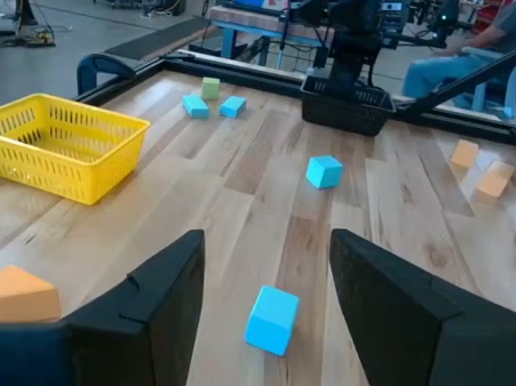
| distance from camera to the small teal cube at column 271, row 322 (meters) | 0.249 |
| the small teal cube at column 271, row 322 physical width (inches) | 1.2 |
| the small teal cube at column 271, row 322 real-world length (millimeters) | 42 |
